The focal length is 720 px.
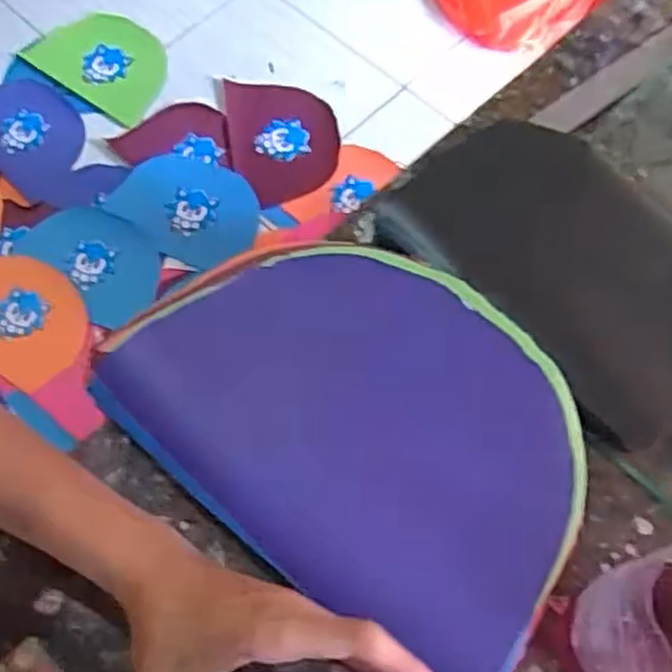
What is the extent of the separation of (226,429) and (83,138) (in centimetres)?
105.7

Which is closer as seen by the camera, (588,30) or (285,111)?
(588,30)

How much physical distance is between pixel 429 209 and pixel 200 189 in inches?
34.64

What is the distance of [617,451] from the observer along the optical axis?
465mm

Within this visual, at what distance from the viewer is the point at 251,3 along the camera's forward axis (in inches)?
61.45

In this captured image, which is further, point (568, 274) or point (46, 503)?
point (568, 274)

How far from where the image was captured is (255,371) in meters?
0.515

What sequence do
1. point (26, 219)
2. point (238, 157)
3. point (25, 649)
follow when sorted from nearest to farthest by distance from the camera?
point (25, 649) < point (26, 219) < point (238, 157)

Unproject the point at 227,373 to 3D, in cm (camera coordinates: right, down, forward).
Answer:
(-8.0, 2.9, 51.3)

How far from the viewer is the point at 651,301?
0.502 meters

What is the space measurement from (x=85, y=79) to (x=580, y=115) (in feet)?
3.766

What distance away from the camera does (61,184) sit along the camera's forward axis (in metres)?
1.303

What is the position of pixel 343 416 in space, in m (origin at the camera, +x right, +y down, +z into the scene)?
(0.003, 0.058, 0.509)

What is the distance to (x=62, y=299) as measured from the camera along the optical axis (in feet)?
3.987

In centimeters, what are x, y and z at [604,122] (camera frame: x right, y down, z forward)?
(19.2, -15.3, 59.2)

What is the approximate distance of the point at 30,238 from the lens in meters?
1.239

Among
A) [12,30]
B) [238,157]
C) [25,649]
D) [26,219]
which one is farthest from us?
[12,30]

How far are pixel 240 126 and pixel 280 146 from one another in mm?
89

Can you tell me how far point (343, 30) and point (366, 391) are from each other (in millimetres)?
1209

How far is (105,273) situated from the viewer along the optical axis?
123.4 centimetres

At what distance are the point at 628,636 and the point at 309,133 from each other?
47.72 inches

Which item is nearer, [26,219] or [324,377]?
[324,377]

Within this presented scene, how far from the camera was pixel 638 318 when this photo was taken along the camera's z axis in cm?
50.7
